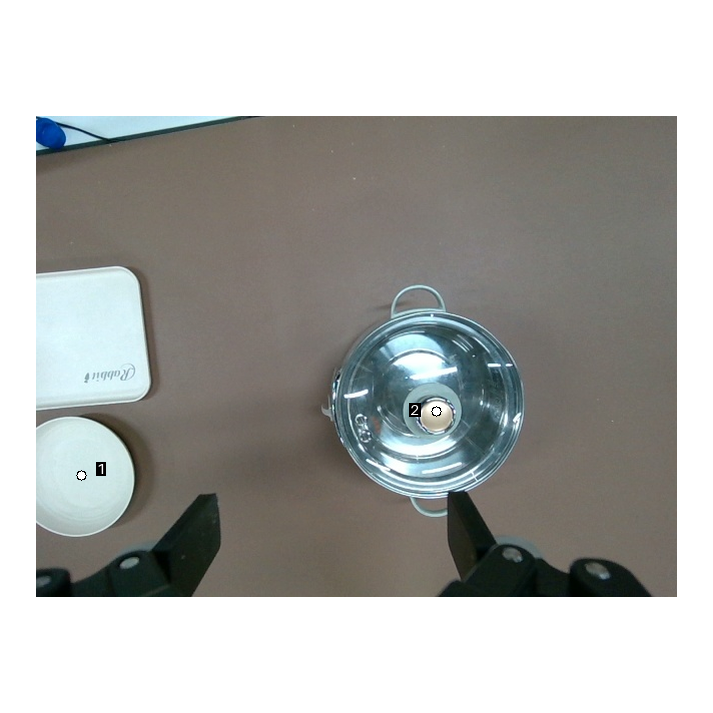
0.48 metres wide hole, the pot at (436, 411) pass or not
Yes
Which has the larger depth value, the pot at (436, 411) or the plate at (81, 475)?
The plate
